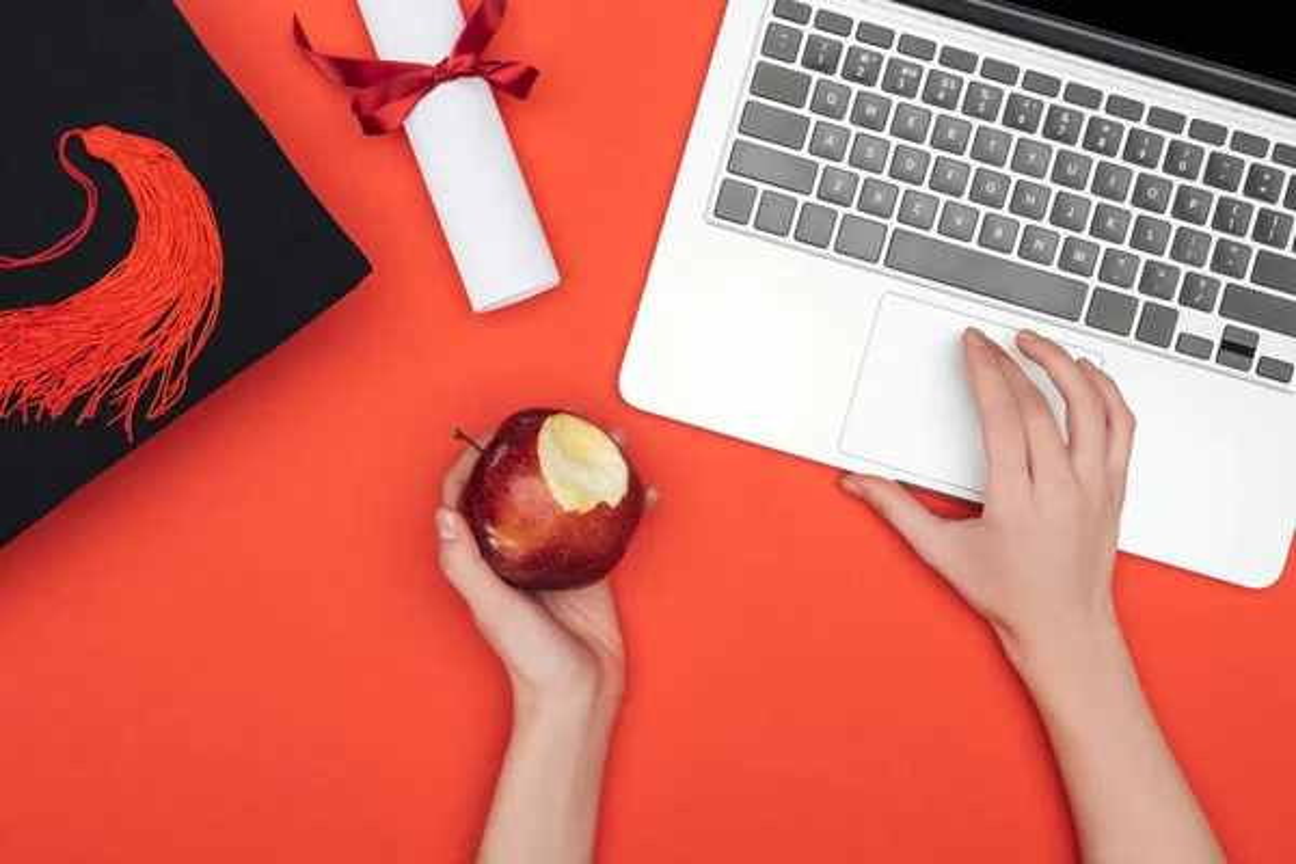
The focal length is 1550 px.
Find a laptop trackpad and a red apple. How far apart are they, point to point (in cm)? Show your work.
Laptop trackpad: pixel (929, 396), depth ≈ 70.9 cm
Red apple: pixel (551, 502), depth ≈ 65.7 cm
Gap in the image plane ≈ 17.5 cm
Depth gap = 70.9 - 65.7 = 5.2 cm
Total distance = √(gap in the image plane² + depth gap²) = √(17.5² + 5.2²) = 18.3 cm
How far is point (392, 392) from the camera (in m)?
0.722
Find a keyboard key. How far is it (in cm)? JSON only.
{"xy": [988, 275], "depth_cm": 69.9}
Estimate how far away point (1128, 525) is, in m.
0.716
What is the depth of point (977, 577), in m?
0.714
